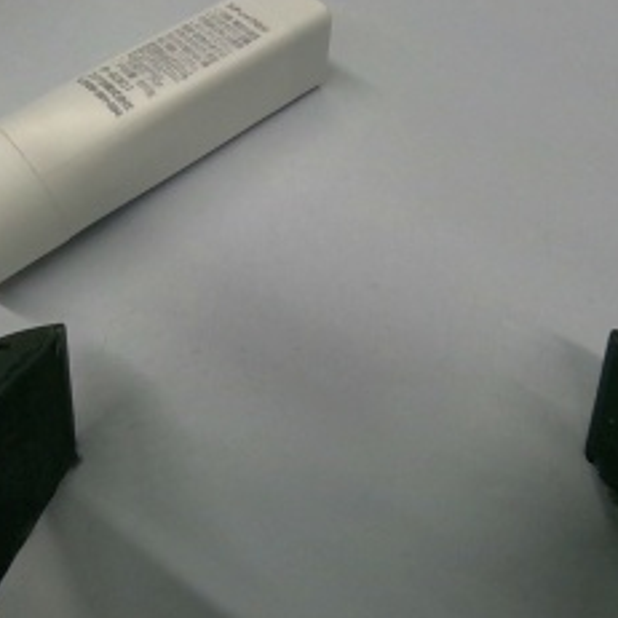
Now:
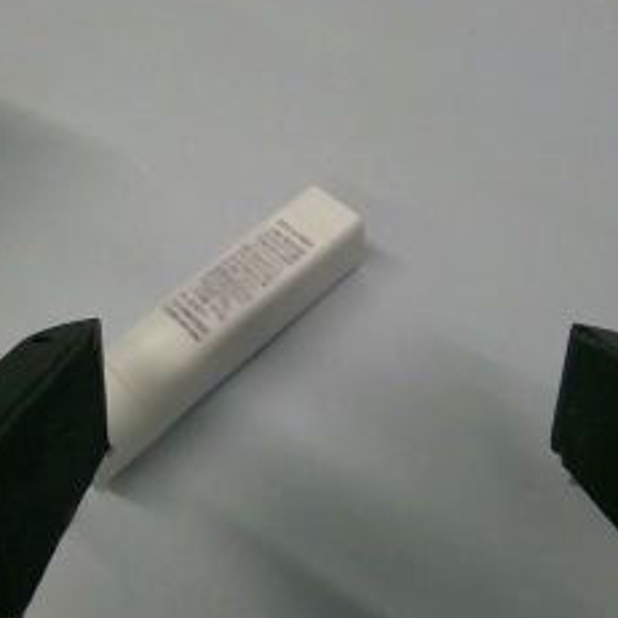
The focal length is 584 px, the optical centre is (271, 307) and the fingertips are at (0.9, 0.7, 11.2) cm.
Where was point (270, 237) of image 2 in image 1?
[218, 19]
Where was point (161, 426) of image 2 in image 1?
[69, 232]
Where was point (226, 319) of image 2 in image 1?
[155, 96]
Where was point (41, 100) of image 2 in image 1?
out of view
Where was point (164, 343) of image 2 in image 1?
[78, 117]
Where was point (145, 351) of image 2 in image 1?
[51, 122]
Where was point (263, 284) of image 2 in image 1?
[204, 65]
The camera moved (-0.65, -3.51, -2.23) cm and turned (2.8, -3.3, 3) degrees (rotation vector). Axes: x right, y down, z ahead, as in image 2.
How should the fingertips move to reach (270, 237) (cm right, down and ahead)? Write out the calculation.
In image 1: (218, 19)
Lens distortion: small
Without the rotation = (218, 19) rotated by (-2.8, 3.3, -3) degrees = (239, 57)
Shift in y = 57 − 237 = -180 px
Pixels from centre = 57 − 307 = -250 px
Depth = (focal length × move down − pixels from centre × move ahead) ÷ shift = (584 × (-3.51) − (-250) × (-2.23)) ÷ (-180) = (-2049.84 − 557.5) ÷ (-180) = -2607.34 ÷ (-180) = 14.5 cm
Right of the camera = (x − centre x) × depth ÷ focal length = (270 − 271) × 14.5 ÷ 584 = 0.0 cm
Down from the camera = (y − centre y) × depth ÷ focal length = (237 − 307) × 14.5 ÷ 584 = -1.7 cm
From the fingertips = (right, down, depth) − fingertips = (0.0, -1.7, 14.5) − (0.9, 0.7, 11.2) = (-0.9, -2.4, 3.3) cm
Would the fingertips close on that exact spot? no
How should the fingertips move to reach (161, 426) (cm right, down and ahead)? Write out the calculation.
In image 1: (69, 232)
Lens distortion: small
Without the rotation = (69, 232) rotated by (-2.8, 3.3, -3) degrees = (104, 271)
Shift in y = 271 − 426 = -155 px
Pixels from centre = 271 − 307 = -36 px
Depth = (focal length × move down − pixels from centre × move ahead) ÷ shift = (584 × (-3.51) − (-36) × (-2.23)) ÷ (-155) = (-2049.84 − 80.28) ÷ (-155) = -2130.12 ÷ (-155) = 13.7 cm
Right of the camera = (x − centre x) × depth ÷ focal length = (161 − 271) × 13.7 ÷ 584 = -2.6 cm
Down from the camera = (y − centre y) × depth ÷ focal length = (426 − 307) × 13.7 ÷ 584 = 2.8 cm
From the fingertips = (right, down, depth) − fingertips = (-2.6, 2.8, 13.7) − (0.9, 0.7, 11.2) = (-3.5, 2.1, 2.5) cm
Would the fingertips close on that exact spot? no
